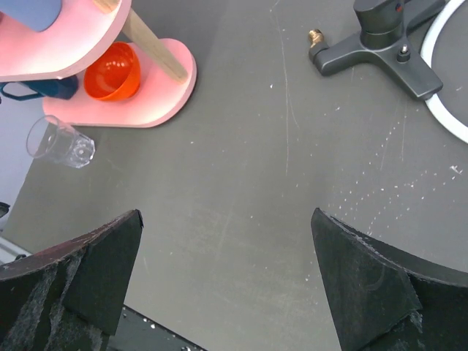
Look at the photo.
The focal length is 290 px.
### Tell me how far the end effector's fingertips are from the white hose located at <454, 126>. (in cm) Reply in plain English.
Roughly 33 cm.

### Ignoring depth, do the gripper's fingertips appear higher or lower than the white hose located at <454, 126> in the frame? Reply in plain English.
The gripper's fingertips are lower in the frame.

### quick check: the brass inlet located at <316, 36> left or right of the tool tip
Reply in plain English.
Going by the photo, right.

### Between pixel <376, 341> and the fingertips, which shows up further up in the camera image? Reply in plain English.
The fingertips are further up in the camera image.

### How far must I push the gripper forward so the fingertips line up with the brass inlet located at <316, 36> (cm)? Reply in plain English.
The brass inlet located at <316, 36> is 36 cm ahead.

